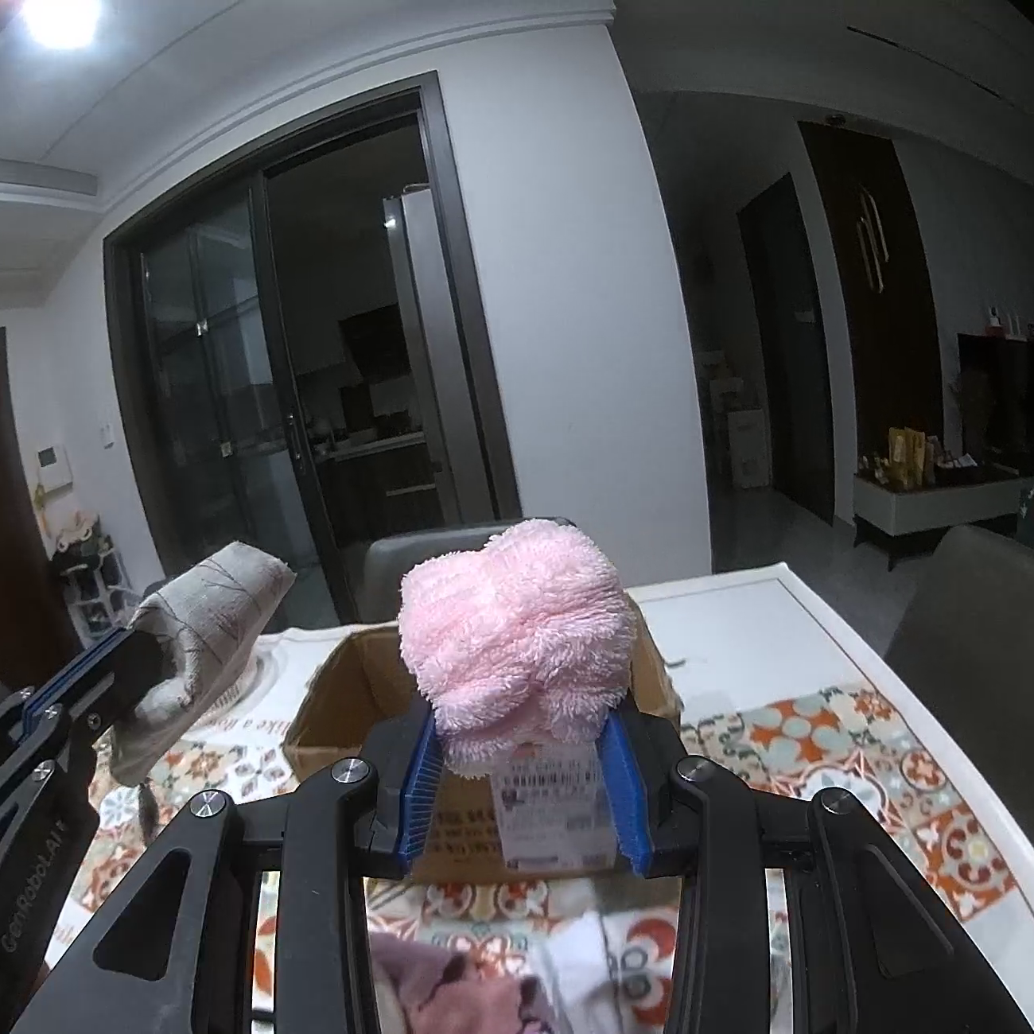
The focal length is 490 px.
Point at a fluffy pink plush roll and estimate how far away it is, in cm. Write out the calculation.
Position in the image: (518, 633)
Opposite edges: (419, 687), (627, 602)
Size in the image = √((627 - 419)² + (687 - 602)²) = 225 px
Physical size ≈ 4.8 cm
Depth = focal length · physical size / size in the image = 490 · 4.8 / 225 = 10.5 cm
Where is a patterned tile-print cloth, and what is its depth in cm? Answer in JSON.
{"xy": [832, 737], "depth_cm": 34.3}
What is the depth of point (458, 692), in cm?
9.9
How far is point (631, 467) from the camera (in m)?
1.435
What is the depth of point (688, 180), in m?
2.557
